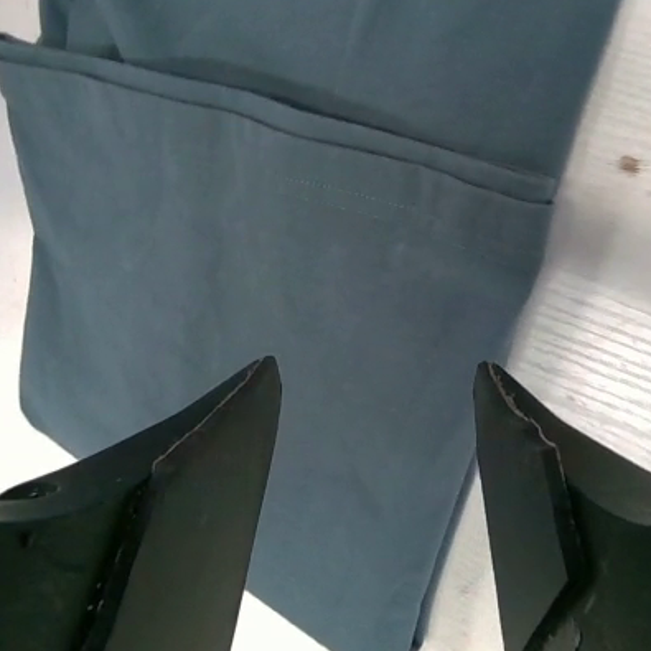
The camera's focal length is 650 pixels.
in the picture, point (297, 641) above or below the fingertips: below
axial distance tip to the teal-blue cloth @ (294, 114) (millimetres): 125
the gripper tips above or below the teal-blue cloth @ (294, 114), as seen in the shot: below
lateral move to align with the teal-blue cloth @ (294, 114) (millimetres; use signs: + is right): -35
